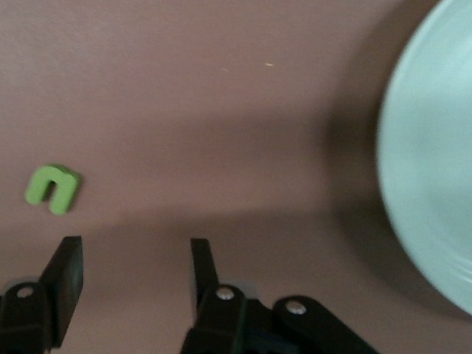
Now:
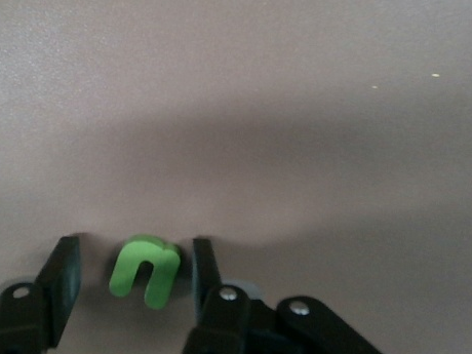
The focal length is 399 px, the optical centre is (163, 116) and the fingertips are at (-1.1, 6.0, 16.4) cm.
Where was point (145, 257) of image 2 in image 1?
[51, 177]
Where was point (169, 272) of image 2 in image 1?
[68, 189]
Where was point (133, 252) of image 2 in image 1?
[43, 174]
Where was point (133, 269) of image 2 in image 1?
[42, 186]
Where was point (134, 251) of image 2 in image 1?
[43, 173]
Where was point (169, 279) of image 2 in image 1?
[69, 193]
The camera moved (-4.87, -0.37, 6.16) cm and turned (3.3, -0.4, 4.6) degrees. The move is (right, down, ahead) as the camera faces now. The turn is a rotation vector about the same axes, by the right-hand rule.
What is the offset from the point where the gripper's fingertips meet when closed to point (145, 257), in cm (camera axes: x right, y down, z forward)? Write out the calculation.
In image 1: (51, 177)
Lens distortion: small
Corrected for the turn = (51, 177) rotated by (-3.3, 0.4, -4.6) degrees = (59, 209)
Parallax in x = 59 - 145 = -86 px
Pixels from centre = 59 - 163 = -104 px
Depth = (focal length * move right - pixels from centre * move ahead) / parallax = (399 * (-4.87) - (-104) * 6.16) / (-86) = (-1943.13 - (-640.64)) / (-86) = -1302.49 / (-86) = 15.1 cm
Right of the camera = (x - centre x) * depth / focal length = (145 - 163) * 15.1 / 399 = -0.7 cm
Down from the camera = (y - centre y) * depth / focal length = (257 - 116) * 15.1 / 399 = 5.3 cm
From the fingertips = (right, down, depth) - fingertips = (-0.7, 5.3, 15.1) - (-1.1, 6.0, 16.4) = (0.4, -0.7, -1.3) cm
Between the fingers? yes
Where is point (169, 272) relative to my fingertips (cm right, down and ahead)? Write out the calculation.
In image 1: (68, 189)
Lens distortion: small
Corrected for the turn = (68, 189) rotated by (-3.3, 0.4, -4.6) degrees = (77, 220)
Parallax in x = 77 - 169 = -92 px
Pixels from centre = 77 - 163 = -86 px
Depth = (focal length * move right - pixels from centre * move ahead) / parallax = (399 * (-4.87) - (-86) * 6.16) / (-92) = (-1943.13 - (-529.76)) / (-92) = -1413.37 / (-92) = 15.4 cm
Right of the camera = (x - centre x) * depth / focal length = (169 - 163) * 15.4 / 399 = 0.2 cm
Down from the camera = (y - centre y) * depth / focal length = (272 - 116) * 15.4 / 399 = 6.0 cm
From the fingertips = (right, down, depth) - fingertips = (0.2, 6.0, 15.4) - (-1.1, 6.0, 16.4) = (1.3, 0.0, -1.0) cm
Between the fingers? yes
